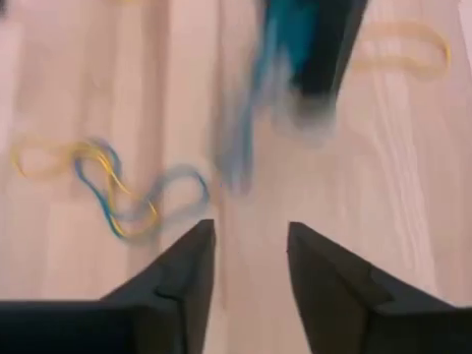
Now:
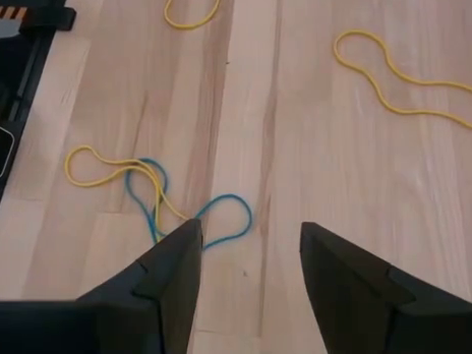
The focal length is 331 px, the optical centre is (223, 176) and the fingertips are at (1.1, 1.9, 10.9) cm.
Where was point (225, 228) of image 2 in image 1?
[181, 204]
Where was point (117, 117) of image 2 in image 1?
[61, 102]
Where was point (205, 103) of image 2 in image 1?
[151, 78]
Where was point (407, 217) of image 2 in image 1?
[365, 175]
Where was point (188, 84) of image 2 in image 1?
[131, 62]
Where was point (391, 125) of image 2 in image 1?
[345, 83]
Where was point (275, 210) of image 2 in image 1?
[230, 181]
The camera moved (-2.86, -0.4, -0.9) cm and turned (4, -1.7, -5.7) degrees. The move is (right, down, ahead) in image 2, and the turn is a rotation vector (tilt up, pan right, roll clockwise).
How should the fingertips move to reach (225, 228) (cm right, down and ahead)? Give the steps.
Match in image 1: (181, 204)
Lens distortion: small
Corrected for the turn = (181, 204) rotated by (-4, 1.7, 5.7) degrees = (187, 223)
Shift in x = 187 - 225 = -38 px
Pixels from centre = 187 - 223 = -36 px
Depth = (focal length * move right - pixels from centre * move ahead) / shift = (331 * (-2.86) - (-36) * (-0.9)) / (-38) = (-946.66 - 32.4) / (-38) = -979.06 / (-38) = 25.8 cm
Right of the camera = (x - centre x) * depth / focal length = (225 - 223) * 25.8 / 331 = 0.2 cm
Down from the camera = (y - centre y) * depth / focal length = (228 - 176) * 25.8 / 331 = 4.1 cm
From the fingertips = (right, down, depth) - fingertips = (0.2, 4.1, 25.8) - (1.1, 1.9, 10.9) = (-0.9, 2.2, 14.9) cm
Between the fingers? no
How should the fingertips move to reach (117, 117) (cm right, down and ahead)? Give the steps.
Match in image 1: (61, 102)
Lens distortion: small
Corrected for the turn = (61, 102) rotated by (-4, 1.7, 5.7) degrees = (82, 112)
Shift in x = 82 - 117 = -35 px
Pixels from centre = 82 - 223 = -141 px
Depth = (focal length * move right - pixels from centre * move ahead) / shift = (331 * (-2.86) - (-141) * (-0.9)) / (-35) = (-946.66 - 126.9) / (-35) = -1073.56 / (-35) = 30.7 cm
Right of the camera = (x - centre x) * depth / focal length = (117 - 223) * 30.7 / 331 = -9.8 cm
Down from the camera = (y - centre y) * depth / focal length = (117 - 176) * 30.7 / 331 = -5.5 cm
From the fingertips = (right, down, depth) - fingertips = (-9.8, -5.5, 30.7) - (1.1, 1.9, 10.9) = (-10.9, -7.4, 19.8) cm
Between the fingers? no
